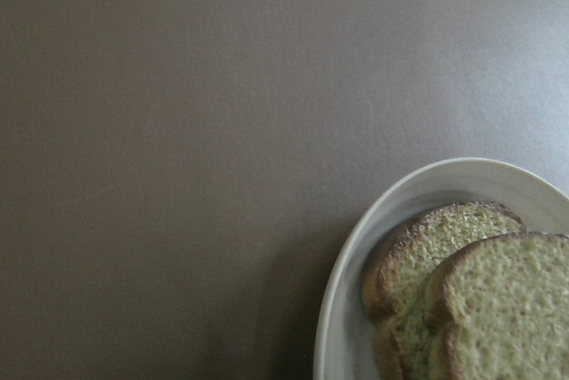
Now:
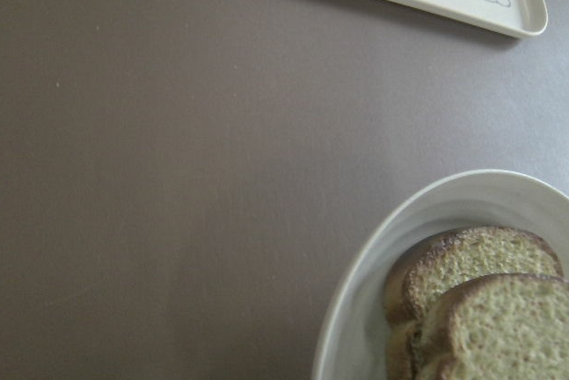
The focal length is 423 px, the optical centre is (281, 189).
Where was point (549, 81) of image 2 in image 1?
out of view
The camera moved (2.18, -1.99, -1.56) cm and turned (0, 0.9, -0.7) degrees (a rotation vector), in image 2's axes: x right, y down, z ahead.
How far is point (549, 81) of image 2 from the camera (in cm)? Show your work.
In image 1: out of view, so can't triangulate
Estimated depth ≈ 37.1 cm
